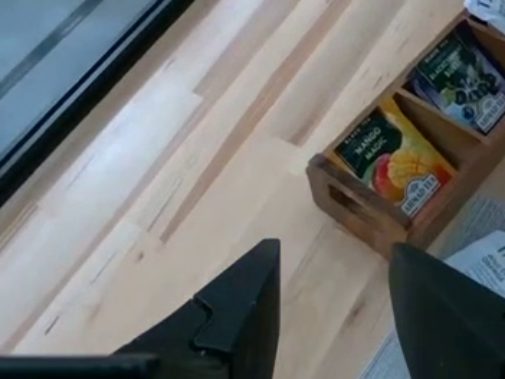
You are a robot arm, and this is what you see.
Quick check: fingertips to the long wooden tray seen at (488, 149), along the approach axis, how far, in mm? about 175 mm
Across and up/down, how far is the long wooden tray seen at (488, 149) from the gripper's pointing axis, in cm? right 10.2 cm, then down 2.0 cm
